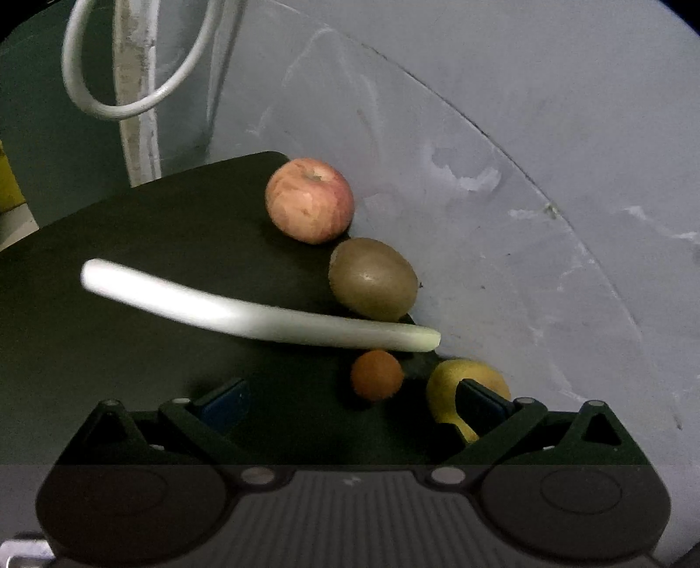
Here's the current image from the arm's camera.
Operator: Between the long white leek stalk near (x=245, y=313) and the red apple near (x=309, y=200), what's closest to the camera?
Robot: The long white leek stalk, I think.
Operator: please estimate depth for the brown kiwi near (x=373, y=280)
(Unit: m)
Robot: Somewhere near 0.208 meters.
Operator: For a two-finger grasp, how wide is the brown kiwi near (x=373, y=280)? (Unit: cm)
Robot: Approximately 6.5 centimeters.
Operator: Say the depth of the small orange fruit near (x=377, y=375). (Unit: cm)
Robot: The depth is 19.3 centimeters.
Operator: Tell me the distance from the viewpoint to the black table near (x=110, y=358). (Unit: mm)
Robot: Depth: 160 millimeters.
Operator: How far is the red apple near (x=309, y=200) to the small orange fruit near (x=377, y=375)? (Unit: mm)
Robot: Estimated: 125 millimeters.
